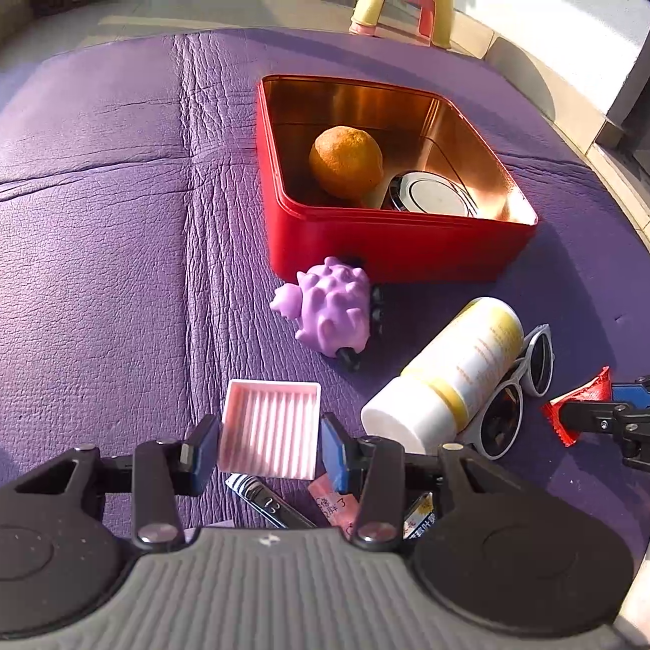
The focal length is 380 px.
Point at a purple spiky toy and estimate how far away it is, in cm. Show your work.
Pixel: (329, 299)
Endpoints: (283, 285), (369, 323)
Size in the image = √((369 - 283)² + (323 - 285)²) = 94 px
Real size ≈ 5.0 cm
Distance = focal length · real size / size in the image = 380 · 5.0 / 94 = 20.2 cm
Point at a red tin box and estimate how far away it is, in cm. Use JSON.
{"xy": [418, 129], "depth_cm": 31.6}
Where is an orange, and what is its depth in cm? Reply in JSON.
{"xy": [346, 161], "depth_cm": 23.7}
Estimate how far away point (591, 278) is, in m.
0.280
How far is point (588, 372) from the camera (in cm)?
22.6
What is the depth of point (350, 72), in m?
0.432
